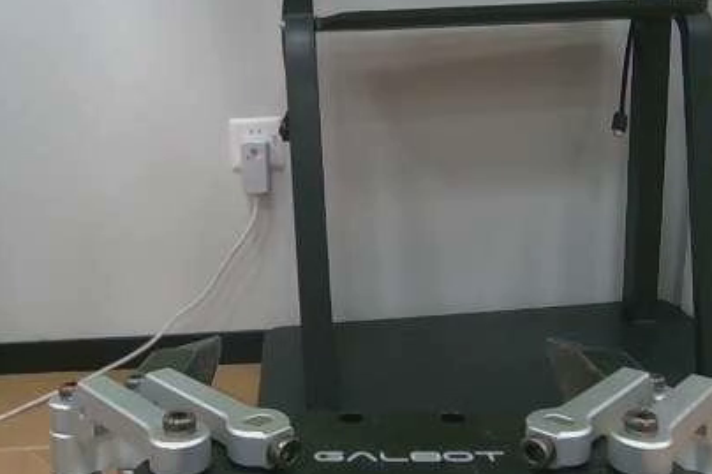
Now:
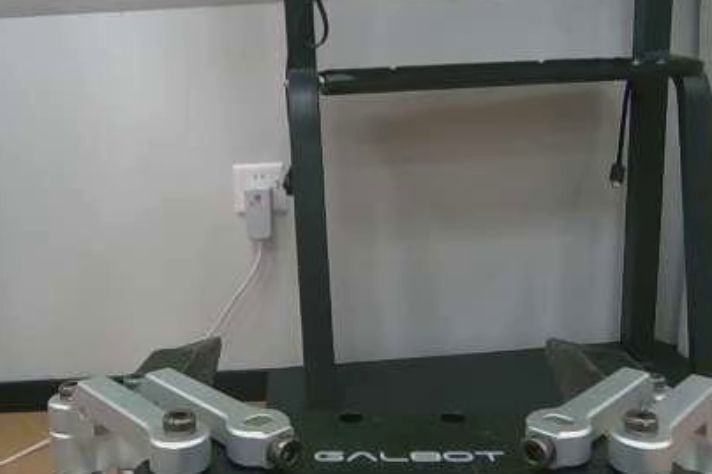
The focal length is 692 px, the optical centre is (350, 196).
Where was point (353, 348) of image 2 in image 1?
[351, 306]
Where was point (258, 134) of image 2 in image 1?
[254, 90]
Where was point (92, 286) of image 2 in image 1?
[86, 244]
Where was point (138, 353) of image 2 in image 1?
[133, 313]
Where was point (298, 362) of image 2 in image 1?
[296, 321]
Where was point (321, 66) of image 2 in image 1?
[318, 10]
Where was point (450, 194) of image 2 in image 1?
[449, 150]
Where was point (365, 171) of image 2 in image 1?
[363, 126]
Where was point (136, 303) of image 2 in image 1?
[131, 262]
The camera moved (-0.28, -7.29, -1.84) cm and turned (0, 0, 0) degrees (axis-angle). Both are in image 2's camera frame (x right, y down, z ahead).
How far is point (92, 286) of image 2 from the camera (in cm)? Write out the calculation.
Same point in image 1: (86, 244)
Lens distortion: small
With the camera's turn undone = (86, 244) rotated by (0, 0, 0) degrees = (86, 244)
Disparity in y = 244 - 286 = -42 px
Pixels from centre = 244 - 196 = 48 px
Depth = (focal length · move down - pixels from centre · move ahead) / disparity = (692 · (-7.29) - 48 · (-1.84)) / (-42) = (-5044.68 - (-88.32)) / (-42) = -4956.36 / (-42) = 118.0 cm
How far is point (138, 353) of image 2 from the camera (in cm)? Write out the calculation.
Same point in image 1: (133, 313)
Lens distortion: small
With the camera's turn undone = (133, 313) rotated by (0, 0, 0) degrees = (133, 313)
Disparity in y = 313 - 353 = -40 px
Pixels from centre = 313 - 196 = 117 px
Depth = (focal length · move down - pixels from centre · move ahead) / disparity = (692 · (-7.29) - 117 · (-1.84)) / (-40) = (-5044.68 - (-215.28)) / (-40) = -4829.4 / (-40) = 120.7 cm
